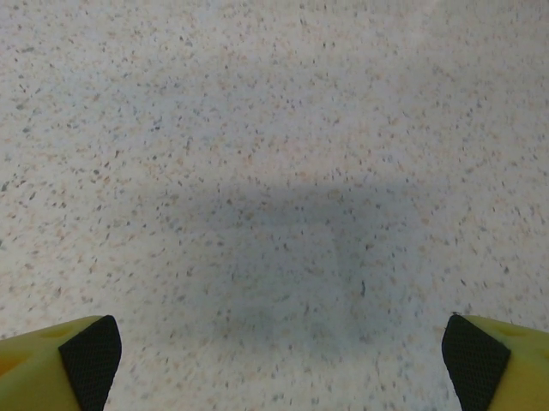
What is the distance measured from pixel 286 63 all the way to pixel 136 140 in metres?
0.112

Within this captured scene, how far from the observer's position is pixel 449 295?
0.184 meters

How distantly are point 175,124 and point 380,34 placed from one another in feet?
0.544

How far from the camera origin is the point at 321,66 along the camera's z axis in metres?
0.232

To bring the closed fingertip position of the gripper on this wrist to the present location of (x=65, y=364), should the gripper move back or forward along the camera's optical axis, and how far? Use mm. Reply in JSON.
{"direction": "back", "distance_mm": 20}

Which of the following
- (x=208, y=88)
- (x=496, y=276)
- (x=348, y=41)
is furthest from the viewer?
(x=348, y=41)

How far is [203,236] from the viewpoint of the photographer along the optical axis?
18.3 cm

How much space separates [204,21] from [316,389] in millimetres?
243

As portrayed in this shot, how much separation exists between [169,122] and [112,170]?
4.4 centimetres

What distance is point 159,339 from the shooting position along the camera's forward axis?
0.163 meters

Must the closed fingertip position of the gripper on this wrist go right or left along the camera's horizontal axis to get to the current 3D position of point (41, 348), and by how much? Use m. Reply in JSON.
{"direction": "left", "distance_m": 0.052}

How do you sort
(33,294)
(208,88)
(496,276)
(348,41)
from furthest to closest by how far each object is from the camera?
(348,41), (208,88), (496,276), (33,294)

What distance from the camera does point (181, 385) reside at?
157 mm

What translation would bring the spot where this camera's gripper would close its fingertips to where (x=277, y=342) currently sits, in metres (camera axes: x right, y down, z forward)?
(-0.001, 0.032, 0.074)

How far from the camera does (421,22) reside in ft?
0.843

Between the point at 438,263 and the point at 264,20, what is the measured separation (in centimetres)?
20.2

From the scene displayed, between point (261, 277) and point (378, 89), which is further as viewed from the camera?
point (378, 89)

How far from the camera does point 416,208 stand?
0.200 metres

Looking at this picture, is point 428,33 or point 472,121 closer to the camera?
point 472,121

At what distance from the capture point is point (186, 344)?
6.43 inches

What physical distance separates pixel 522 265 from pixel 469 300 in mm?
43

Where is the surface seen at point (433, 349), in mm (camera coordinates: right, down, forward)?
(82, 73, 173)

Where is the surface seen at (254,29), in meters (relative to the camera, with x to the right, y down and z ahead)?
(-0.015, -0.128, 0.238)

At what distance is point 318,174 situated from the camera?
202 millimetres

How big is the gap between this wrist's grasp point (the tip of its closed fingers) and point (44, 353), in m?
0.055

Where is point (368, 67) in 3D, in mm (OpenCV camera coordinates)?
(65, -100, 236)

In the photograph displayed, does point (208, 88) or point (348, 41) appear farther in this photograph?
point (348, 41)
